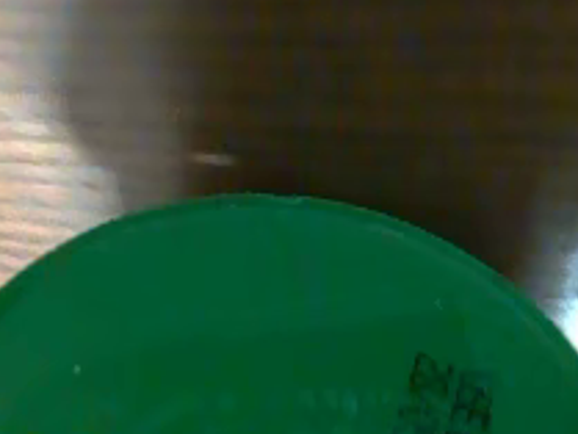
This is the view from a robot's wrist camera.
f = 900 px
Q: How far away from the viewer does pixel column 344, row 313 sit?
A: roughly 7.6 centimeters
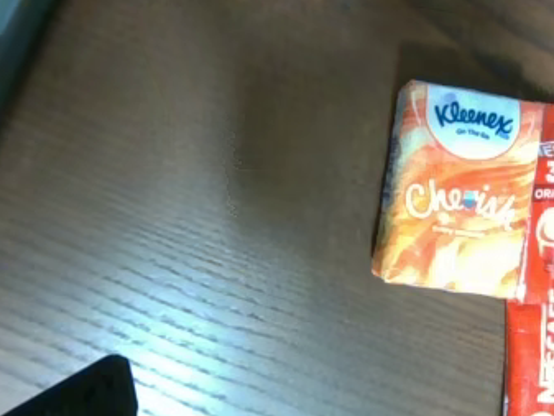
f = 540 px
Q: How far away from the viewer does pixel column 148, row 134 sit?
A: roughly 21.3 centimeters
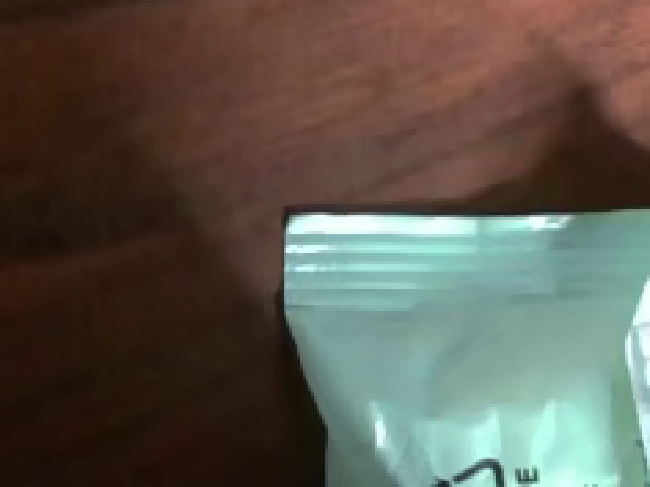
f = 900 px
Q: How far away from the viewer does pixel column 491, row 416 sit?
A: roughly 8.6 centimeters
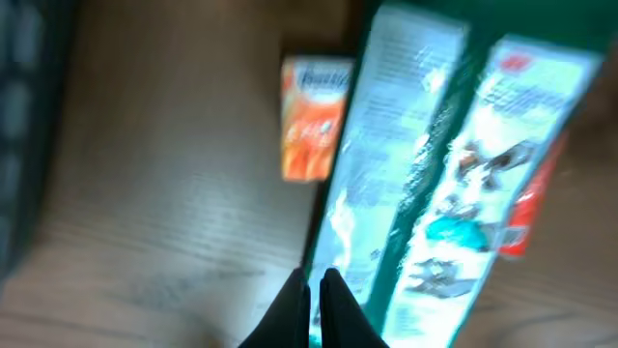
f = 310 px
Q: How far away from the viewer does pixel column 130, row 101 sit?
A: roughly 20.9 centimeters
